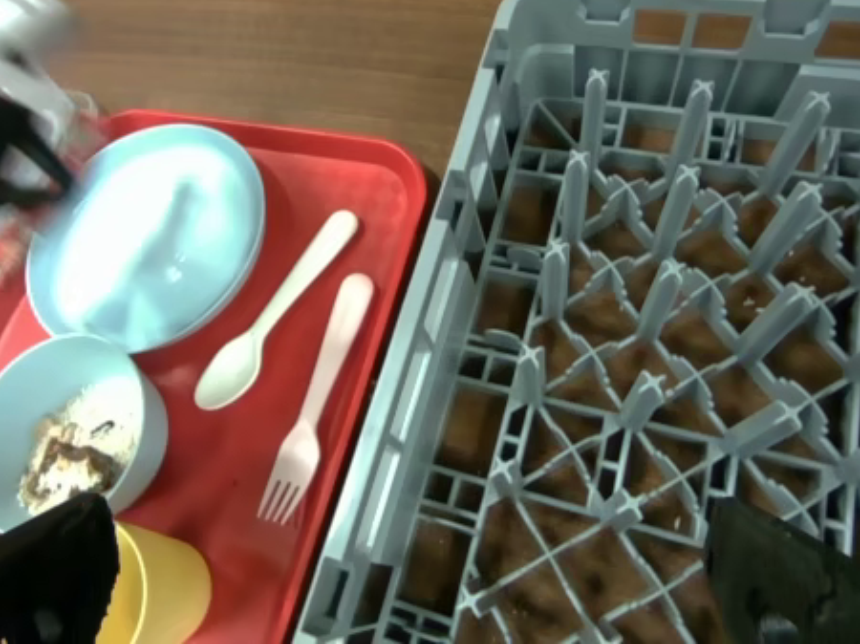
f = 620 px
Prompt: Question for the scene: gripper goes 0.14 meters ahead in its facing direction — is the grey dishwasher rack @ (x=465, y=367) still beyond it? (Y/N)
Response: Y

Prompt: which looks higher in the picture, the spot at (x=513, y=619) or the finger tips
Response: the finger tips

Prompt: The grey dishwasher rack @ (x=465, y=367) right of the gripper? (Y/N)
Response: Y

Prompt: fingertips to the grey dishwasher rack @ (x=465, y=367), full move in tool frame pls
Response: right by 0.030 meters, down by 0.114 meters, forward by 0.238 meters

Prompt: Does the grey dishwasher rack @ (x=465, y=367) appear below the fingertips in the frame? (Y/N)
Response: N

